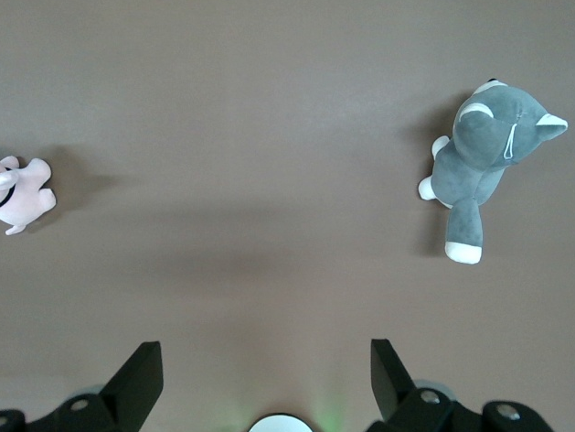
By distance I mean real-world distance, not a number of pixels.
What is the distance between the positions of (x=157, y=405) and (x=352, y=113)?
699 mm

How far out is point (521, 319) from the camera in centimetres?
66.8

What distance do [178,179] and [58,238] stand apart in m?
0.26

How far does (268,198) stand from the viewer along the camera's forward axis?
642 mm

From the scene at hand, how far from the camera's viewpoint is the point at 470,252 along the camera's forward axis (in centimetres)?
52.8

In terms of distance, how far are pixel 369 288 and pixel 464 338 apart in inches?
8.43

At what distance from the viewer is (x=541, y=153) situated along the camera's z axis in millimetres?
607

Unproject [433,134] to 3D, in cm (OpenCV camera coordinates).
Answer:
(25.4, -14.2, 60.9)

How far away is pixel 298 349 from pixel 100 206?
46.7cm

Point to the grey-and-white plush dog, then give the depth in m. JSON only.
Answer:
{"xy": [482, 160], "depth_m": 0.499}

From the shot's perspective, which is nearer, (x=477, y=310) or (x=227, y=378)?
(x=477, y=310)

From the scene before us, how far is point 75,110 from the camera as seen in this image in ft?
2.05

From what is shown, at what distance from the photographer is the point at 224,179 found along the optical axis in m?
0.64

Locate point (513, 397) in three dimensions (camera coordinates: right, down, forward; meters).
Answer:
(0.454, 0.365, 0.700)

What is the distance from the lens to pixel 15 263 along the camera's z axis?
686mm

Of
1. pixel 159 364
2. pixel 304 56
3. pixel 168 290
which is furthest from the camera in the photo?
pixel 168 290

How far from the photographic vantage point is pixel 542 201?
0.62m

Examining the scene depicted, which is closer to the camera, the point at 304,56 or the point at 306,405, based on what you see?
the point at 304,56
